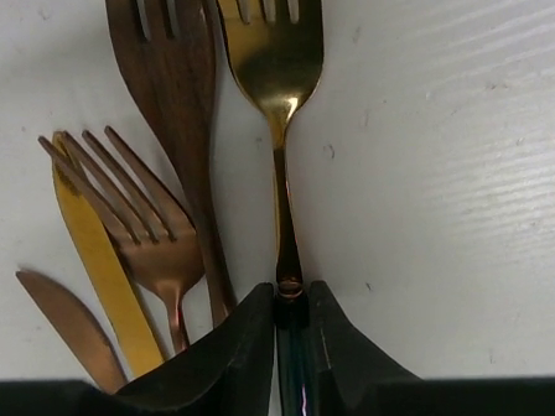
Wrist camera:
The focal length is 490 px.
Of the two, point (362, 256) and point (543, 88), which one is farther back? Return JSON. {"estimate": "point (362, 256)"}
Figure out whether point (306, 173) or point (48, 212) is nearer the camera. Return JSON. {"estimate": "point (306, 173)"}
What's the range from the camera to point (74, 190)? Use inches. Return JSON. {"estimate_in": 5.8}
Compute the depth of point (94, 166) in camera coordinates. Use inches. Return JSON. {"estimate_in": 5.6}
